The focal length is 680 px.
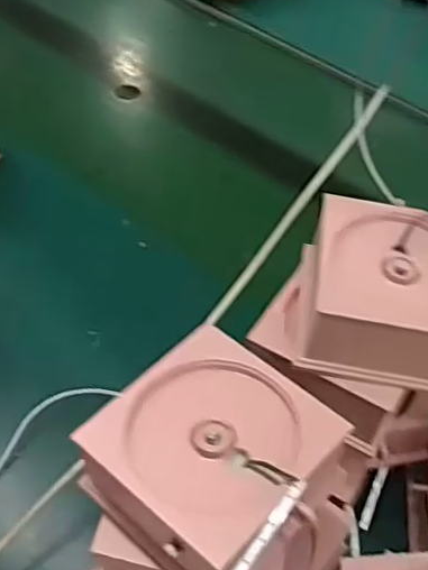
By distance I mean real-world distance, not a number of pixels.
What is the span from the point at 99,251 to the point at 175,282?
0.306ft

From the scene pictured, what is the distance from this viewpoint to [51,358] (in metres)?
0.716

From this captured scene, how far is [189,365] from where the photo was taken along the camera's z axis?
367 mm

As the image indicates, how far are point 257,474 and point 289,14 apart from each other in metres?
0.880

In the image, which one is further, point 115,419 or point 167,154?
point 167,154

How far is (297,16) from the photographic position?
1056 mm

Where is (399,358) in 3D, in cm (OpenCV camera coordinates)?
(11.5, 4.7, 42.4)

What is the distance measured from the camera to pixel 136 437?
1.139ft

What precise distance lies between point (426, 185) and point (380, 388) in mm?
678

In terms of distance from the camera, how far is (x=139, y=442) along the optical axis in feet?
1.133

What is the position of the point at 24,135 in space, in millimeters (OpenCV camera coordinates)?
(-384, -299, 1407)

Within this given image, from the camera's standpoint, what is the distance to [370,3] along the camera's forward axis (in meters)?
1.042

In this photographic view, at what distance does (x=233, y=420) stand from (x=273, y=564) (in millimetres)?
81

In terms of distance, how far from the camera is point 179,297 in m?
0.779

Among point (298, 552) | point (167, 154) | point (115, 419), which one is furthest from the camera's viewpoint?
point (167, 154)

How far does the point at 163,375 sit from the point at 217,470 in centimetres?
6.0

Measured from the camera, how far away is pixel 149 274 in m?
0.763

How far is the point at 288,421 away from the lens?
348 mm

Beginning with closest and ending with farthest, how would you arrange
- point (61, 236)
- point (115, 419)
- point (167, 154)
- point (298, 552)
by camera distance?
point (115, 419)
point (298, 552)
point (61, 236)
point (167, 154)

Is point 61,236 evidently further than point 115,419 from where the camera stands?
Yes

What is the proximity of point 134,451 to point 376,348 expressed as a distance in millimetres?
171

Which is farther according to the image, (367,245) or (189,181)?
(189,181)

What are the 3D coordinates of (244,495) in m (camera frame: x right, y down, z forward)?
(0.015, 0.104, 0.328)
